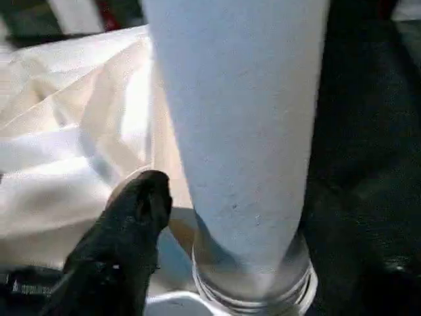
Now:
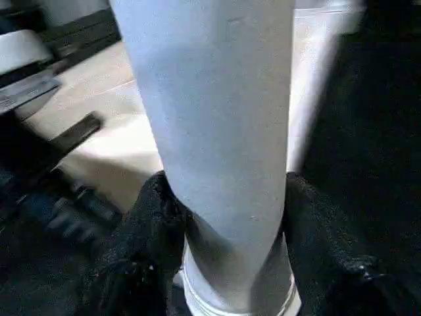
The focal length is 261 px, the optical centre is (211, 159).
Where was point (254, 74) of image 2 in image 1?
moved
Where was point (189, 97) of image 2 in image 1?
moved
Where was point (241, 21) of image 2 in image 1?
moved
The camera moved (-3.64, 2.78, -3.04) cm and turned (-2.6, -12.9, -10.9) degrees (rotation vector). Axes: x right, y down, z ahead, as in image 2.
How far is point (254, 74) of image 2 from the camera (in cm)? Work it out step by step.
In image 1: it moved, so can't triangulate
Depth by eye ≈ 5.9 cm
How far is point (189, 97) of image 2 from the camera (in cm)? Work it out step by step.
In image 1: it moved, so can't triangulate
Depth by eye ≈ 6.1 cm
